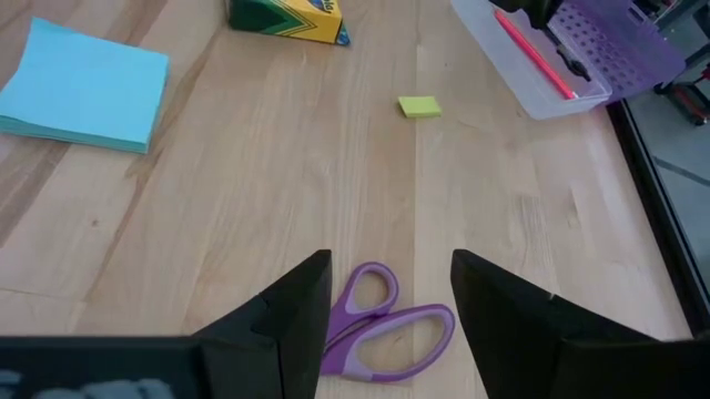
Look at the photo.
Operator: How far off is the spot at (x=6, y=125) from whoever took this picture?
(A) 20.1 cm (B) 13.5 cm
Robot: A
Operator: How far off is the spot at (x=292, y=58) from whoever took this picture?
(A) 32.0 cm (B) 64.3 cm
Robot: A
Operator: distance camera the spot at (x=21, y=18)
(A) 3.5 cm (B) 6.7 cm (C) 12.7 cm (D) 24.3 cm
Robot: D
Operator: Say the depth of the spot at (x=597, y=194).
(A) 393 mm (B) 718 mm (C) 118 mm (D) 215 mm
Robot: A
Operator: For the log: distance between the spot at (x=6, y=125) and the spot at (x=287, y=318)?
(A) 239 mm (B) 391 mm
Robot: A
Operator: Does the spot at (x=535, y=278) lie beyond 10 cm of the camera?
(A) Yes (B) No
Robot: A
